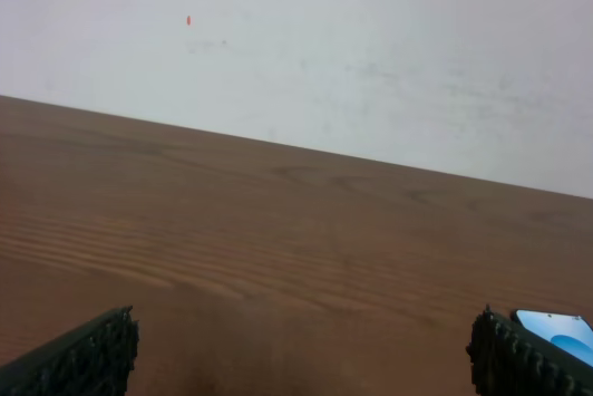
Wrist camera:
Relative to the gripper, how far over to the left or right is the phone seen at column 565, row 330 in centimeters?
The sideways correction needed to align the end effector with the phone seen at column 565, row 330 is 24.5 cm right.
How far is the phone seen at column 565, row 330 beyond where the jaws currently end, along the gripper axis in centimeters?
Projected onto the approach axis, the distance from the fingertips to the phone seen at column 565, row 330 comes to 18.1 cm.
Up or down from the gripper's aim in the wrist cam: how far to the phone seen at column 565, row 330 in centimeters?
In the end effector frame, the vertical misalignment between the approach axis and the phone seen at column 565, row 330 is 18.7 cm down.
